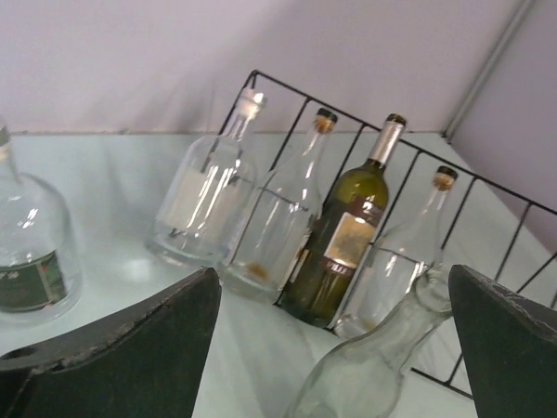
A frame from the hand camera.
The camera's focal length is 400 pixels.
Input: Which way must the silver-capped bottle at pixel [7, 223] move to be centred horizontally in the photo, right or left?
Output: Right.
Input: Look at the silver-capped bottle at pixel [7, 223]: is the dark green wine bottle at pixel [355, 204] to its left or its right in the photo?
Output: Right.
